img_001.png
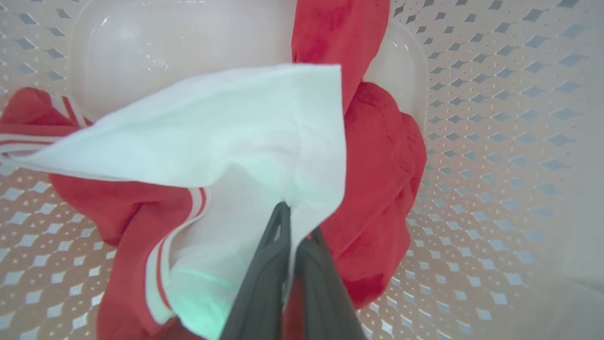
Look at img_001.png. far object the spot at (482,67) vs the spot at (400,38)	spot at (400,38)
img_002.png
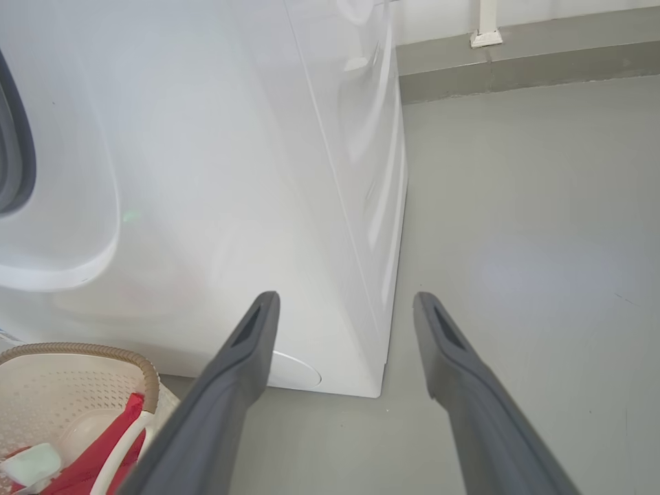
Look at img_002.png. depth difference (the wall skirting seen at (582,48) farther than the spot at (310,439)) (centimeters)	31.3
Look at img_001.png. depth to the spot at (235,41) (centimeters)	15.8
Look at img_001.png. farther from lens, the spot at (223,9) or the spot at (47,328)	spot at (223,9)
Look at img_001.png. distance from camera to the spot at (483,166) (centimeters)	13.6
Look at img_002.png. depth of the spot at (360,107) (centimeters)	26.3
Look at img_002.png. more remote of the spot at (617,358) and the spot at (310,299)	spot at (617,358)
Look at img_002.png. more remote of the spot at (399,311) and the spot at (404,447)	spot at (399,311)
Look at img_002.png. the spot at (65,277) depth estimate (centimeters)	27.8
